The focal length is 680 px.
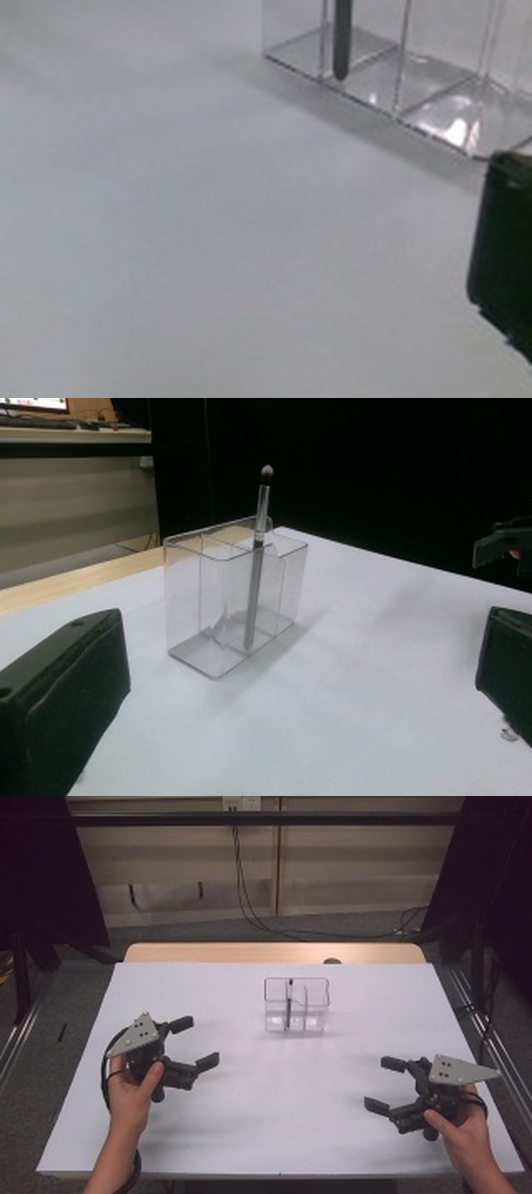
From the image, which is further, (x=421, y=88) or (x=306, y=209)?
(x=421, y=88)

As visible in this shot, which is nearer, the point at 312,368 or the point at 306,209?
the point at 312,368

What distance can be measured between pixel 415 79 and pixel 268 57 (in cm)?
8.5

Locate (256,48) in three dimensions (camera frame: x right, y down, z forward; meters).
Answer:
(-0.005, -0.078, 0.353)

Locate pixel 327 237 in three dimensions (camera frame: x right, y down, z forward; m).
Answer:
(0.019, 0.013, 0.241)

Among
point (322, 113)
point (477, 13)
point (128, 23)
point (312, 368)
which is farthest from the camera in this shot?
point (128, 23)

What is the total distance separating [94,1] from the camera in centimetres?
40.3

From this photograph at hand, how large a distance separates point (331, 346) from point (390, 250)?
4.7 centimetres

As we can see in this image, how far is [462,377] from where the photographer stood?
199 millimetres

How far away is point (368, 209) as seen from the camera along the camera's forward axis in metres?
0.25

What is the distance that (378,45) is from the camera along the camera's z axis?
28.5 centimetres

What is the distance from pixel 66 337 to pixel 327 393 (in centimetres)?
7.6

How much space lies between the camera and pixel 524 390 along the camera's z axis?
0.645 feet

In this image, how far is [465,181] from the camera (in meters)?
0.27

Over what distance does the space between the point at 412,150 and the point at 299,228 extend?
0.07 m

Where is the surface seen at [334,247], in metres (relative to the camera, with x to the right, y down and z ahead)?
(0.021, 0.016, 0.237)

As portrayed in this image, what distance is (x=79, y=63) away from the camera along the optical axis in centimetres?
33.8

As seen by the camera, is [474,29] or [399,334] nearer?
[399,334]

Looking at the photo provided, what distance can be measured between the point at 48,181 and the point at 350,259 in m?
0.12

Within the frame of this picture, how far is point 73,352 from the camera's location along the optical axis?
19.7cm

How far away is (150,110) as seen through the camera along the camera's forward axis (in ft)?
1.00

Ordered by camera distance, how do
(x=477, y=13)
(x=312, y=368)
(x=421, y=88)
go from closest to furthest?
1. (x=312, y=368)
2. (x=477, y=13)
3. (x=421, y=88)

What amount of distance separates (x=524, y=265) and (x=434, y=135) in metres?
0.21
